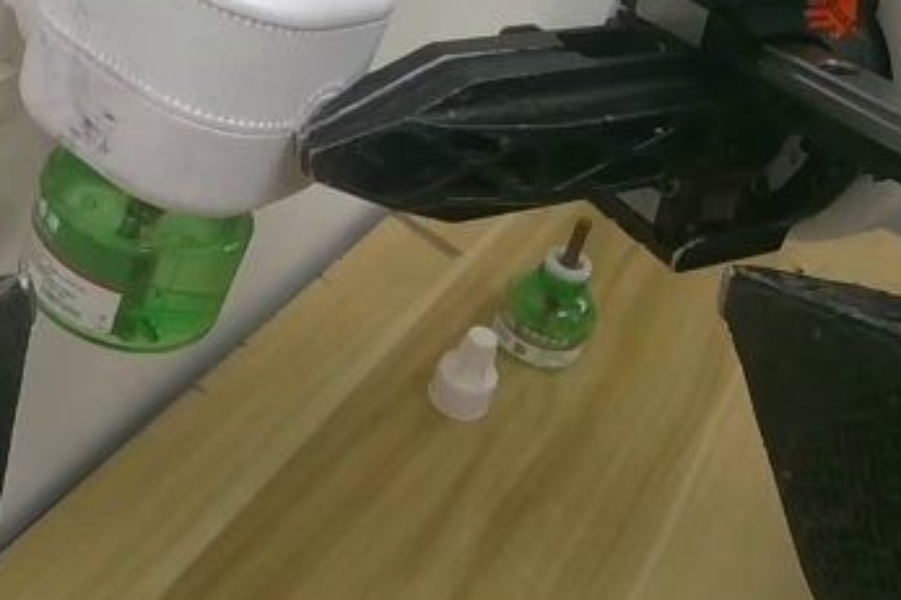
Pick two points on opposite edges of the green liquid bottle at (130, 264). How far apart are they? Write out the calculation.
Real span ≈ 3.8 cm
Opposite edges: (34, 230), (225, 298)
Span in the image = √((225 - 34)² + (298 - 230)²) = 203 px
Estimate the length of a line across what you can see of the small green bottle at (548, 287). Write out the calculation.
Real span ≈ 3.7 cm
Opposite edges: (523, 275), (595, 311)
Span in the image = √((595 - 523)² + (311 - 275)²) = 80 px
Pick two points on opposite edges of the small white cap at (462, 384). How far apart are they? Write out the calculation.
Real span ≈ 4.4 cm
Opposite edges: (447, 416), (490, 330)
Span in the image = √((490 - 447)² + (416 - 330)²) = 96 px
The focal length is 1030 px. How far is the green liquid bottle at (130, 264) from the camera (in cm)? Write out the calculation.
Depth = focal length × real span / span in the image = 1030 × 3.8 / 203 = 19.3 cm
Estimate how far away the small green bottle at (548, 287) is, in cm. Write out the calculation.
Depth = focal length × real span / span in the image = 1030 × 3.7 / 80 = 47.6 cm
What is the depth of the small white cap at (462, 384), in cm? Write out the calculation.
Depth = focal length × real span / span in the image = 1030 × 4.4 / 96 = 47.2 cm
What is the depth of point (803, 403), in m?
0.090
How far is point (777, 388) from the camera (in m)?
0.095
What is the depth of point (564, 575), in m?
0.405
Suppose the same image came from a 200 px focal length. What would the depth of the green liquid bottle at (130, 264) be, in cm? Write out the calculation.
Depth = focal length × real span / span in the image = 200 × 3.8 / 203 = 3.7 cm
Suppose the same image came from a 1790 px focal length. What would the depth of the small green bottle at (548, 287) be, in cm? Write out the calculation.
Depth = focal length × real span / span in the image = 1790 × 3.7 / 80 = 82.8 cm
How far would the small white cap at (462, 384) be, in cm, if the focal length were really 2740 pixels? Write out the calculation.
Depth = focal length × real span / span in the image = 2740 × 4.4 / 96 = 125.6 cm
